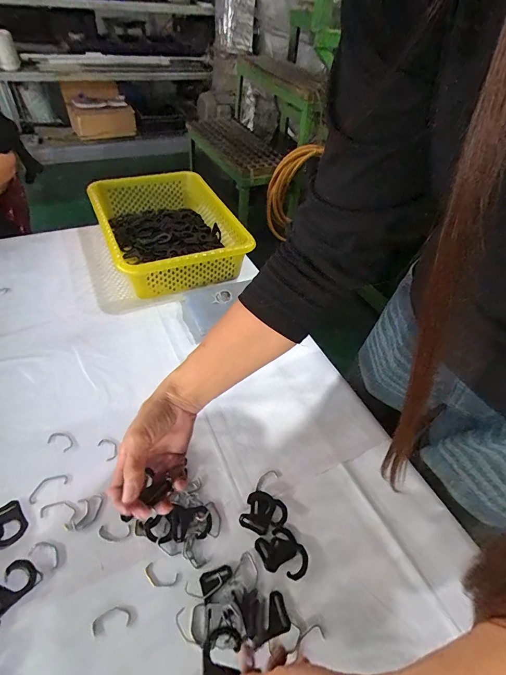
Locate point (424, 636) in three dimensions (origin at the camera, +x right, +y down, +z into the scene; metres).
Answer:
(0.173, 0.301, 0.349)

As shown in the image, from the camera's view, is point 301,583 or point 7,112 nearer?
point 301,583

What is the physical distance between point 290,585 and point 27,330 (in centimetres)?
53.6

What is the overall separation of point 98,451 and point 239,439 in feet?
0.596

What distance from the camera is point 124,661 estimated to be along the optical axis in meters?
0.316

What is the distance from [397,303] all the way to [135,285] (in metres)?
0.429

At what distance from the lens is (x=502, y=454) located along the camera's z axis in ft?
1.271

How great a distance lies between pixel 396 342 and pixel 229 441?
0.844 ft

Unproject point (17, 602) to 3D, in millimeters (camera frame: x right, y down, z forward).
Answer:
(-229, 258, 337)

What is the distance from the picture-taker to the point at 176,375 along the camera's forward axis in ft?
1.215

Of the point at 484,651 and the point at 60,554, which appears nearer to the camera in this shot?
the point at 484,651

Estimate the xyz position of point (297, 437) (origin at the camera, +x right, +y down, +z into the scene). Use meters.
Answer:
(0.062, 0.139, 0.482)

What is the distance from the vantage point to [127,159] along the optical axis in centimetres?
253.4

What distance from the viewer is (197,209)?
2.947ft

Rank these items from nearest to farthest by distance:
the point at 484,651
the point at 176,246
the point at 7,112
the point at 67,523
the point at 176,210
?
the point at 484,651, the point at 67,523, the point at 176,246, the point at 176,210, the point at 7,112

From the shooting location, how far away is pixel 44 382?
51.0 cm

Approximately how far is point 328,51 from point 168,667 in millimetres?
1420

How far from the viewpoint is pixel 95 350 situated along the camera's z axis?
55.9cm

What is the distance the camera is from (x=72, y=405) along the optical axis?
0.488 metres

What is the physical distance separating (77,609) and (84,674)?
0.051 meters

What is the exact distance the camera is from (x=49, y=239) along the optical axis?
75.5 cm

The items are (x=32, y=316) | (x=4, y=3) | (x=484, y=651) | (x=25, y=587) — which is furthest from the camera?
(x=4, y=3)

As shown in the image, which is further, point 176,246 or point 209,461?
point 176,246
